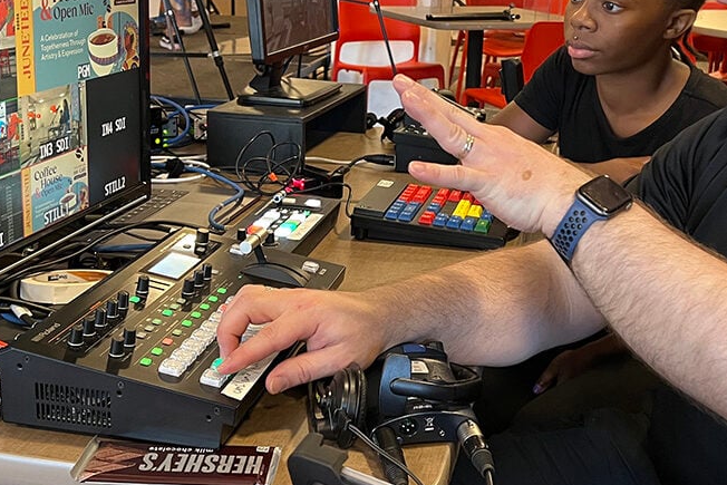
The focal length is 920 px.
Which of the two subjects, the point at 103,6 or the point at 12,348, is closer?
the point at 12,348

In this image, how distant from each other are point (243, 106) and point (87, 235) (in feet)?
2.02

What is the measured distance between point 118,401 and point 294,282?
288mm

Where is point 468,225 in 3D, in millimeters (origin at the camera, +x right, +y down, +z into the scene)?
(165, -27, 1432)

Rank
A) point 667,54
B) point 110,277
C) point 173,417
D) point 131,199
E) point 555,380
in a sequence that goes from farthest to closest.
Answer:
point 667,54 → point 555,380 → point 131,199 → point 110,277 → point 173,417

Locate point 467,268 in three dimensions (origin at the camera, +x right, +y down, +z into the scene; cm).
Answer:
(14, 3, 124)

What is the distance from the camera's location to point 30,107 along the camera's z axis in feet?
3.51

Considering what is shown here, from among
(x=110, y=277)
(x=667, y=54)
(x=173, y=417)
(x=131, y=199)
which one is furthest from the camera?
(x=667, y=54)

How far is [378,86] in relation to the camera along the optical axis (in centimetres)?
520

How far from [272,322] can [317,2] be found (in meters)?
1.22

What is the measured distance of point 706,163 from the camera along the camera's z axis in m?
1.29

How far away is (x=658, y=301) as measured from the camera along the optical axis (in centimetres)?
92

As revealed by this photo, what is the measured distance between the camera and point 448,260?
1.39 m

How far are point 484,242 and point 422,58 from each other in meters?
4.46

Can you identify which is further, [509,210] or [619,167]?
[619,167]

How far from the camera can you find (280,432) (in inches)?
35.6

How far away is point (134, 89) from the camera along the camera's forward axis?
4.19 feet

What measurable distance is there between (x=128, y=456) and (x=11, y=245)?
359 millimetres

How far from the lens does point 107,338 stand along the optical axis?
0.90m

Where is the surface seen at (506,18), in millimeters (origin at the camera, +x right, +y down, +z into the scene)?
(650, -1016, 4112)

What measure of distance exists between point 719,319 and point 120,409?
57 cm

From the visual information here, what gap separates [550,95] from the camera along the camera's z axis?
2.21 metres

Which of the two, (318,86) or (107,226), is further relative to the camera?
(318,86)
